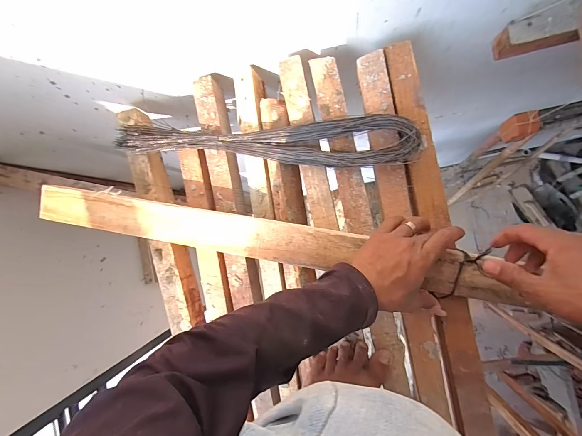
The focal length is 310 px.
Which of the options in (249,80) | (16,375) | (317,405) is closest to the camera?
(317,405)

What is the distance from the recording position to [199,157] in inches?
19.99

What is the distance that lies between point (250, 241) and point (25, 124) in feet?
1.667

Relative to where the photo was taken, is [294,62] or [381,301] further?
[294,62]

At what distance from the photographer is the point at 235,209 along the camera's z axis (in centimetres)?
49.0

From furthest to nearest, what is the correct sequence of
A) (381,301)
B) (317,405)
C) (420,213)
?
(420,213) > (381,301) > (317,405)

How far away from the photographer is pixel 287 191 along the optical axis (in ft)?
1.580

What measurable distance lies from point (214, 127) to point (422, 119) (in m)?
0.320

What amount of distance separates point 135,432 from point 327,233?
30.8 cm

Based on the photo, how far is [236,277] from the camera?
1.609ft

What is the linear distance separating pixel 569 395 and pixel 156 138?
9.106ft

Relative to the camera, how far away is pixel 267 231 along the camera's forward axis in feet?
1.449

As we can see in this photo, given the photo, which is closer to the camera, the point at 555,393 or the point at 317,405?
the point at 317,405

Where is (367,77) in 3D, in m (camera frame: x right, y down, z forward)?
(0.112, -0.206, 0.449)

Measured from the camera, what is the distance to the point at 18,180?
2.086ft

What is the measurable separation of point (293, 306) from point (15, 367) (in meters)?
0.872

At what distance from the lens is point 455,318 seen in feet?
1.409

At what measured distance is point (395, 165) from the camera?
443mm

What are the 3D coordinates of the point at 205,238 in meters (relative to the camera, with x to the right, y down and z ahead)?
(-0.132, 0.032, 0.472)

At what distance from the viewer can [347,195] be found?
459 mm

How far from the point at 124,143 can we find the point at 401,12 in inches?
18.68

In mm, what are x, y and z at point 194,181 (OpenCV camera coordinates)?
(-159, -61, 506)

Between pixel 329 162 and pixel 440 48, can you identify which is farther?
pixel 440 48
